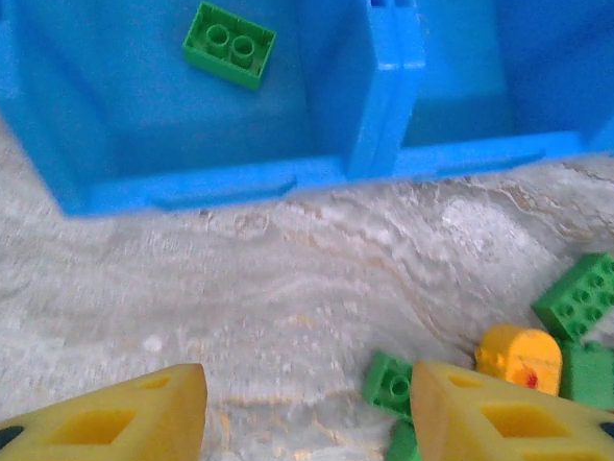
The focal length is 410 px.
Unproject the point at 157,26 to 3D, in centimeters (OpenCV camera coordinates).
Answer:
(-9.4, -12.9, 25.6)

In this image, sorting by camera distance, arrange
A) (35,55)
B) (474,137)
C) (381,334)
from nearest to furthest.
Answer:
(35,55) < (381,334) < (474,137)

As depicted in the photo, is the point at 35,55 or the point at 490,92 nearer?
the point at 35,55

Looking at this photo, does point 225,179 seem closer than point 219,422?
Yes

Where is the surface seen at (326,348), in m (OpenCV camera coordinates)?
(0.013, 0.077, 0.265)

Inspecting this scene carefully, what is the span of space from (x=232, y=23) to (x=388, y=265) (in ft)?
0.601

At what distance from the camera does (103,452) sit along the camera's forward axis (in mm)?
57

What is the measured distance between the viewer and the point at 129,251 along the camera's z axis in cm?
24.6

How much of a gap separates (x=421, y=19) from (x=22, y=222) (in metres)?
0.295

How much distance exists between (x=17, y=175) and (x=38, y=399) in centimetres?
13.1

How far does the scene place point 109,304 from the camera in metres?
0.241

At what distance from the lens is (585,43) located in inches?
9.52

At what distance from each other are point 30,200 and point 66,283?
0.053 m

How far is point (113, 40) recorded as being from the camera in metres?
0.249

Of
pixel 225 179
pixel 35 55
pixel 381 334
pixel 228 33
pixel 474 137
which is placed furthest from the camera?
pixel 474 137

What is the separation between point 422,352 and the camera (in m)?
0.278

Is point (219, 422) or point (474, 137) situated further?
point (474, 137)

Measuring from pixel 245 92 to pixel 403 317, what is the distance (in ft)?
0.597

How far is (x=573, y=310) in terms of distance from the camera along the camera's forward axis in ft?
0.916

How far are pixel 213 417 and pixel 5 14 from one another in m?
0.224

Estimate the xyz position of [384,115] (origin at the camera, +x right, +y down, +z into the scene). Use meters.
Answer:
(0.035, -0.052, 0.186)

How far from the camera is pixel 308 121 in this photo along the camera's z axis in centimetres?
27.0

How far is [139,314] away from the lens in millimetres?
244
